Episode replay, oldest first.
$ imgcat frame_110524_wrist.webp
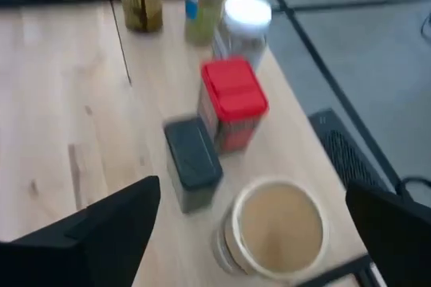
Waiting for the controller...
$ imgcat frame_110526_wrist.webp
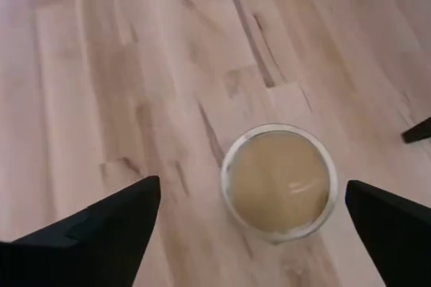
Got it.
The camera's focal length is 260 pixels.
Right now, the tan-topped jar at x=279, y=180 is 1 inch from the gripper tips.
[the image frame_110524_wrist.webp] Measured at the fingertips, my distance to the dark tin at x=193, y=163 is 3 inches.
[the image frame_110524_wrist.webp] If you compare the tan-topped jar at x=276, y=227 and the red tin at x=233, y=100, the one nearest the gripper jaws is the tan-topped jar.
